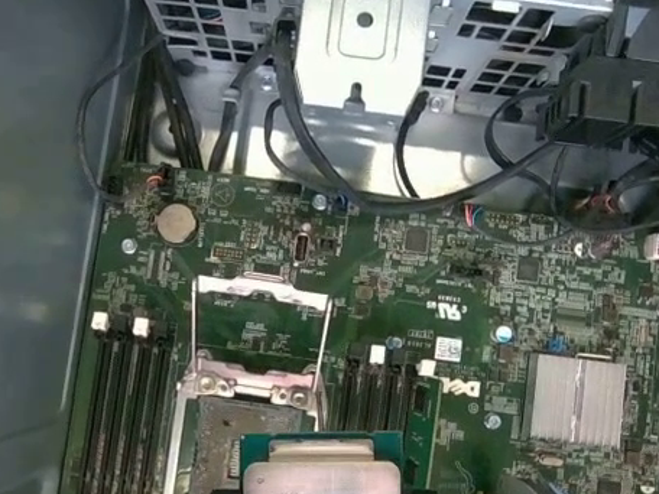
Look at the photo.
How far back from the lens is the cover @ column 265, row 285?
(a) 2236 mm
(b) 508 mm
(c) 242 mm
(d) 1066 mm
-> (c)
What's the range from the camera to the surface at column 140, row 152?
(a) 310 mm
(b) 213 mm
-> (a)
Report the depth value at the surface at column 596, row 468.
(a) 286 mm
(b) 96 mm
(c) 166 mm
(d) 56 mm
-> (a)
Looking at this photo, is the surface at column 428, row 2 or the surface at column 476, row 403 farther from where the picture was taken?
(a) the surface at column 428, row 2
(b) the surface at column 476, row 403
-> (b)
